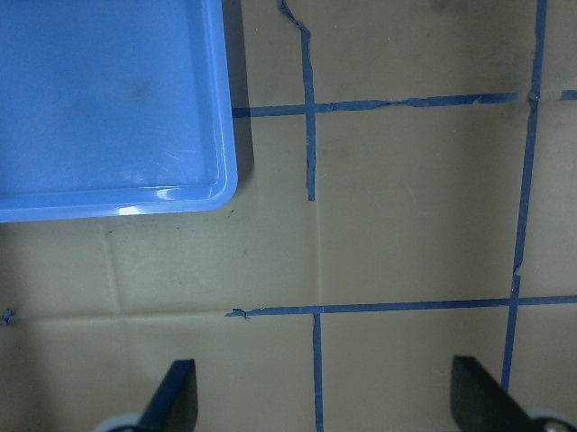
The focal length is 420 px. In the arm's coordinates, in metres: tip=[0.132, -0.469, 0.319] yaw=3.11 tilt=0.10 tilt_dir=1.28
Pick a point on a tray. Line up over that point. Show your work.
Tray: pixel (117, 119)
Going straight down, the gripper lands at: (308, 208)
Offset right in the picture: about -0.204 m
Offset up in the picture: about 0.105 m
Picture right, in the arm's axes = (cos(yaw), sin(yaw)) = (cos(3.11), sin(3.11)) = (-1.000, 0.032)
Picture up, in the arm's axes = (-sin(yaw), cos(yaw)) = (-0.032, -1.000)
Move = offset right * picture right + offset up * picture up = -0.204 * (-1.000, 0.032) + 0.105 * (-0.032, -1.000) = (0.201, -0.112) m
Target = tip + move = (0.132, -0.469) + (0.201, -0.112) = (0.333, -0.581) m
Length of the move = sqrt(0.201^2 + (-0.112)^2) = 0.230 m
Lined up before moving (within 0.02 m)? 0.230 >= 0.02, so no
